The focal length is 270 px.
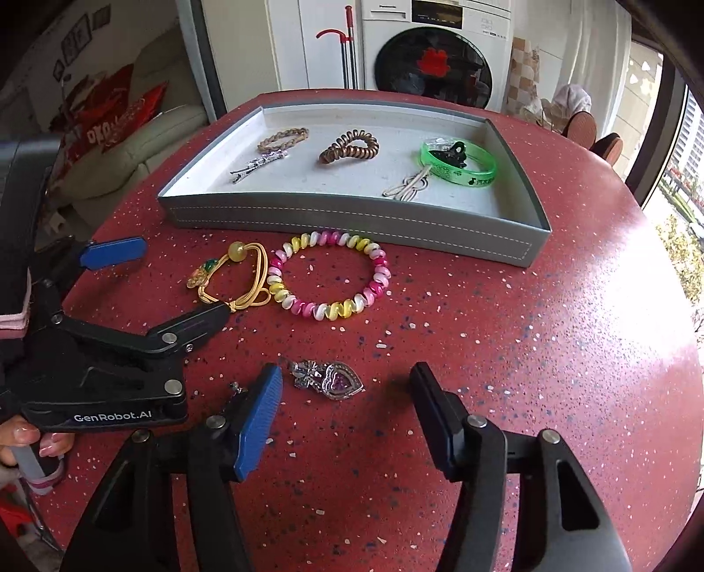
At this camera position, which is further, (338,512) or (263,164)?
(263,164)

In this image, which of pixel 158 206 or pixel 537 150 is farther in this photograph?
pixel 537 150

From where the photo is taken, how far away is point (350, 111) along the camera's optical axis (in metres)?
0.269

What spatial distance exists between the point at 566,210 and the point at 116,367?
356 mm

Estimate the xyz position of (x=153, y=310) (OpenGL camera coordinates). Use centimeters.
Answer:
(-13.4, -0.7, -15.6)

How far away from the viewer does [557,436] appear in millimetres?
57

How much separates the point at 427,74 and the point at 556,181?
37.57 inches

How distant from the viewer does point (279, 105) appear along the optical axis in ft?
0.911

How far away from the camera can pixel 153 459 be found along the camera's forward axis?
5.4cm

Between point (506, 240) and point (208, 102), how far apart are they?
4.026 ft

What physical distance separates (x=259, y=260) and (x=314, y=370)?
0.078 meters

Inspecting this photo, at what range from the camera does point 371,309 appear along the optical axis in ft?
0.484

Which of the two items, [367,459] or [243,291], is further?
[243,291]

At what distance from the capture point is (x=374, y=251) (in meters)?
0.159

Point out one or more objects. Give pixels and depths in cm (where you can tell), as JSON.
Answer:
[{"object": "silver heart-shaped pendant", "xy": [328, 381], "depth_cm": 12.3}, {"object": "silver clip", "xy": [258, 163], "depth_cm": 23.1}, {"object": "pink-and-yellow spiral bracelet", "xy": [330, 275]}, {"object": "brown coil tie", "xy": [350, 148]}, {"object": "braided tan band", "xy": [284, 137]}, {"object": "grey tray", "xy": [352, 218], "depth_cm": 15.8}]

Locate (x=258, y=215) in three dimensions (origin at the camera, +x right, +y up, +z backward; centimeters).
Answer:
(-5.8, 5.7, -17.1)

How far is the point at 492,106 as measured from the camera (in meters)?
0.809

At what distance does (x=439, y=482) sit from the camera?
3.81 inches
